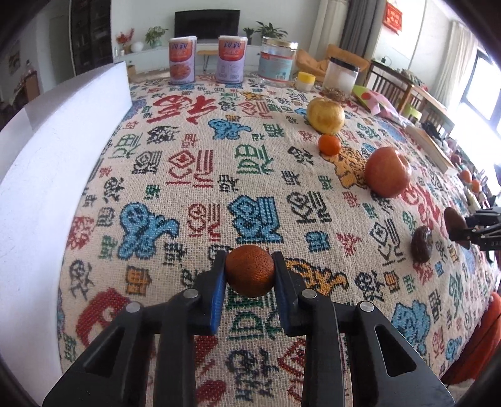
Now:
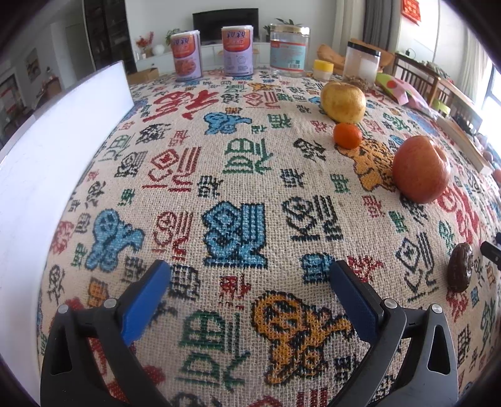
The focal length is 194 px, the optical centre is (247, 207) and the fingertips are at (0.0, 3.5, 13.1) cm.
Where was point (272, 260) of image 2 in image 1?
[286, 237]
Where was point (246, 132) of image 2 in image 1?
[249, 139]
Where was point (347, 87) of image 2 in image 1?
[331, 104]
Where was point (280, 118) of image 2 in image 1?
[273, 128]
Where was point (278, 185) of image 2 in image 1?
[281, 183]
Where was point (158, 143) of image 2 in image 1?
[171, 144]
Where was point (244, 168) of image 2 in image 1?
[253, 169]
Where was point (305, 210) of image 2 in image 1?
[303, 202]
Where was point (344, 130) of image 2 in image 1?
[327, 141]
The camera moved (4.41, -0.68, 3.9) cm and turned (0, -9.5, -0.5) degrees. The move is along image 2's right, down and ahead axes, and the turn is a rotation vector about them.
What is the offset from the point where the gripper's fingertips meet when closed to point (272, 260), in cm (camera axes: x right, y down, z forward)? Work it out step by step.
Match in image 1: (286, 237)
Lens distortion: small
Corrected for the turn = (286, 237) rotated by (0, 9.5, 0.5) degrees = (321, 239)
Parallax in x = 321 - 272 = 49 px
Pixels from centre = 321 - 247 = 74 px
Depth = (focal length * move right - pixels from centre * move ahead) / parallax = (194 * 4.41 - 74 * 3.9) / 49 = (855.54 - 288.6) / 49 = 566.94 / 49 = 11.6 cm
Right of the camera = (x - centre x) * depth / focal length = (272 - 247) * 11.6 / 194 = 1.5 cm
Down from the camera = (y - centre y) * depth / focal length = (260 - 207) * 11.6 / 194 = 3.2 cm
Offset = (right, down, depth) - fingertips = (1.5, 3.2, 11.6) - (0.0, 3.5, 13.1) = (1.5, -0.3, -1.5) cm
Between the fingers? yes
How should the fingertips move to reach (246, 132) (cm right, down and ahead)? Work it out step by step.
Match in image 1: (249, 139)
Lens distortion: small
Corrected for the turn = (249, 139) rotated by (0, 9.5, 0.5) degrees = (282, 138)
Parallax in x = 282 - 246 = 36 px
Pixels from centre = 282 - 247 = 35 px
Depth = (focal length * move right - pixels from centre * move ahead) / parallax = (194 * 4.41 - 35 * 3.9) / 36 = (855.54 - 136.5) / 36 = 719.04 / 36 = 20.0 cm
Right of the camera ≈ -0.1 cm
Down from the camera ≈ -8.2 cm
Offset = (right, down, depth) - fingertips = (-0.1, -8.2, 20.0) - (0.0, 3.5, 13.1) = (-0.1, -11.7, 6.9) cm
Between the fingers? no
